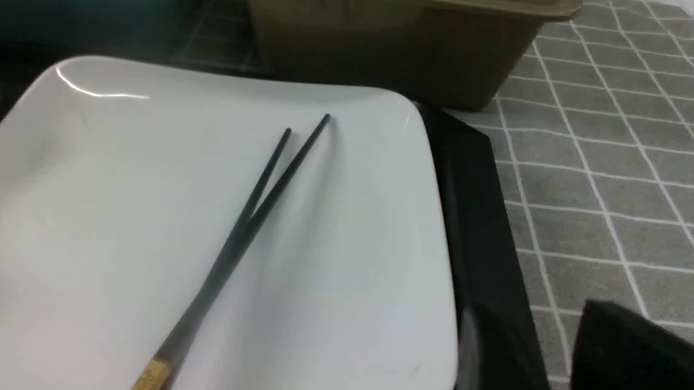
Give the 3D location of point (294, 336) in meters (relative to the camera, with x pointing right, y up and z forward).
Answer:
(-0.023, -0.062, 0.240)

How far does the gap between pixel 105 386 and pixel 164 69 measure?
8.36 inches

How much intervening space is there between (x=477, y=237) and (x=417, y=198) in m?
0.044

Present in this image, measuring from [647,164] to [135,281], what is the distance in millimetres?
331

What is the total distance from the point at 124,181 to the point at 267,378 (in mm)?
141

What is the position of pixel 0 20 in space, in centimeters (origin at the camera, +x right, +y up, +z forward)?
(-23.7, 12.0, 37.8)

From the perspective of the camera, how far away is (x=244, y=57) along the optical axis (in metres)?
0.422

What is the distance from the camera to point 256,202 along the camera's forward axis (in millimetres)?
298

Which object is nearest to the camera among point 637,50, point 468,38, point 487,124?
point 468,38

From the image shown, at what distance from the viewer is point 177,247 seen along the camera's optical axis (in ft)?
0.885

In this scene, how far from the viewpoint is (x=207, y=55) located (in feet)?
1.373

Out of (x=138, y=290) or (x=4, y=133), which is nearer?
(x=138, y=290)

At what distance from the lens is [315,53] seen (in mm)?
379

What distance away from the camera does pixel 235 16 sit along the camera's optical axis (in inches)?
18.43

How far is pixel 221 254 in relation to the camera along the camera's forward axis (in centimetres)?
26.8

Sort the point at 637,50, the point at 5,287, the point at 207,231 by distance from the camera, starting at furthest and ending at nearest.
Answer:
the point at 637,50, the point at 207,231, the point at 5,287

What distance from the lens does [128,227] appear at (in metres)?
0.276

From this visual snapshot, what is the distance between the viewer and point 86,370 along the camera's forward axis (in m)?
0.219

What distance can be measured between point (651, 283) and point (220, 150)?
25.0 centimetres

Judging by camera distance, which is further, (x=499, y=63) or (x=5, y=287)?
(x=499, y=63)

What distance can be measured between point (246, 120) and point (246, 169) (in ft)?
0.155

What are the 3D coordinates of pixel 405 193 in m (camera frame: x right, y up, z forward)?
(0.033, 0.001, 0.311)

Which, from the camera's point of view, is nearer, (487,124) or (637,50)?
(487,124)
